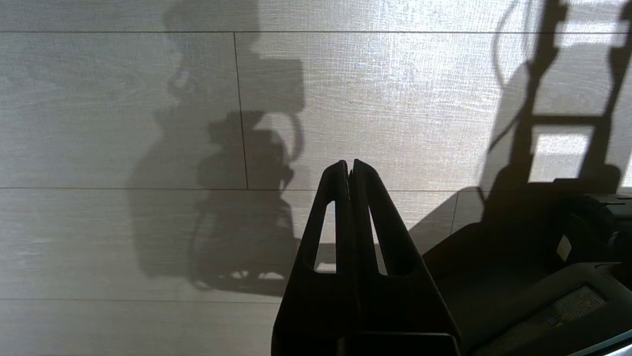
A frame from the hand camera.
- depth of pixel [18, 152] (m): 0.46
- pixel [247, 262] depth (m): 0.51
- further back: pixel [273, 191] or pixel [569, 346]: pixel [273, 191]
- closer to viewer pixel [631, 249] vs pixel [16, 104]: pixel [631, 249]
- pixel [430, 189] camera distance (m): 0.45
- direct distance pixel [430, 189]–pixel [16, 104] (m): 0.53
